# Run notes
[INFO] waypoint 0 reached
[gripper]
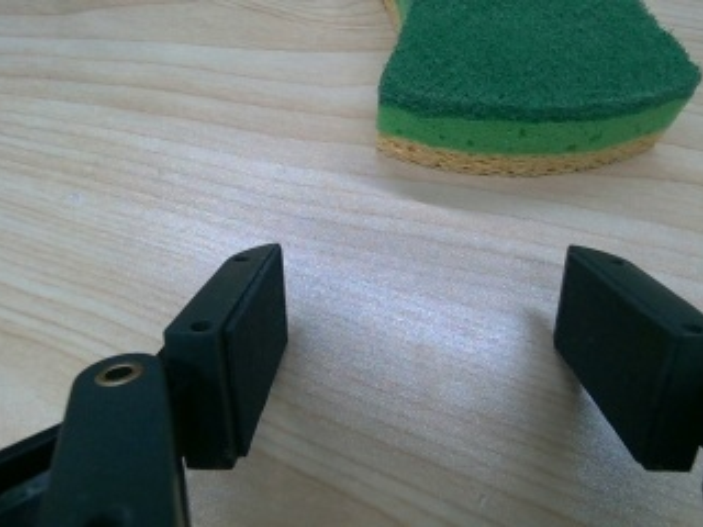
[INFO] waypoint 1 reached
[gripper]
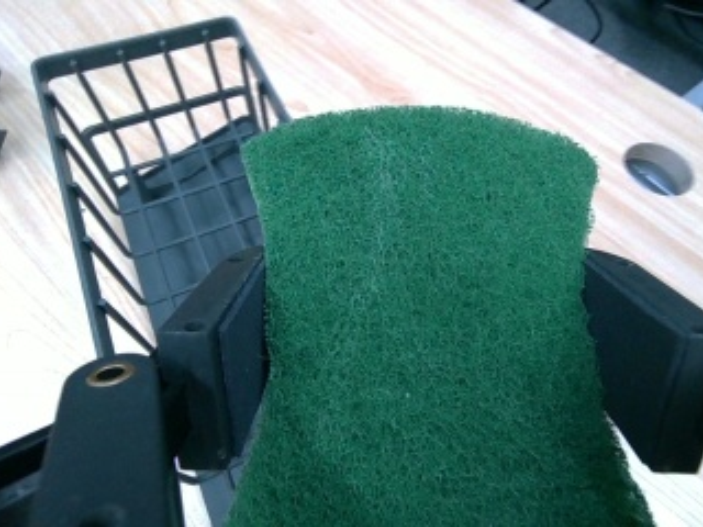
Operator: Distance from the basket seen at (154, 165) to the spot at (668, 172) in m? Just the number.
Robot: 0.351
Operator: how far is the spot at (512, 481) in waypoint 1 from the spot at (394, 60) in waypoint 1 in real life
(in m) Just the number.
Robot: 0.368
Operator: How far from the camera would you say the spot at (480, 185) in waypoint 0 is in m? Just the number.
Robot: 0.129
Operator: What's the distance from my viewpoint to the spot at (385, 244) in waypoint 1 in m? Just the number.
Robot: 0.084
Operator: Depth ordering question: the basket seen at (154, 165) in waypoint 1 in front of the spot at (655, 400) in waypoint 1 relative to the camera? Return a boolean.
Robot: False
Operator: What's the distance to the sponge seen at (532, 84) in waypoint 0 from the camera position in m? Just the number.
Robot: 0.108
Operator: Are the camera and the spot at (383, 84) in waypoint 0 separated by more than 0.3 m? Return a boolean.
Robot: False
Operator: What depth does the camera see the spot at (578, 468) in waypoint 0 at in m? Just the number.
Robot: 0.093
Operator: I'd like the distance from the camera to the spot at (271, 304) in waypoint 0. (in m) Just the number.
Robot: 0.085
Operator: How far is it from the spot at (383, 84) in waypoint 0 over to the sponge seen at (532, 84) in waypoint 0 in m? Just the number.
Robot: 0.035
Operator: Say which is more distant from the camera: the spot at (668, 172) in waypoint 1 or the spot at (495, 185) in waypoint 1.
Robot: spot at (668, 172) in waypoint 1
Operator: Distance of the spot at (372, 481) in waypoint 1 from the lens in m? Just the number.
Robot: 0.072
